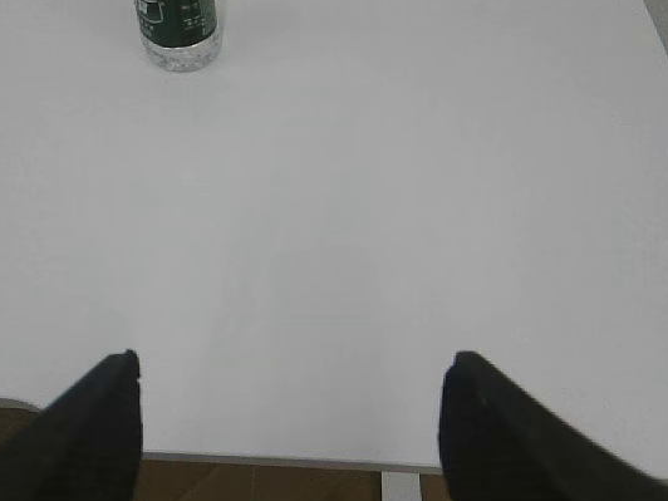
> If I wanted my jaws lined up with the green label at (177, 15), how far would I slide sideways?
0.069 metres to the left
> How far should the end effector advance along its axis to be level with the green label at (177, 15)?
0.362 metres
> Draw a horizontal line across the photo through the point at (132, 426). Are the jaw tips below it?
no
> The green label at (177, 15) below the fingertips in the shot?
no
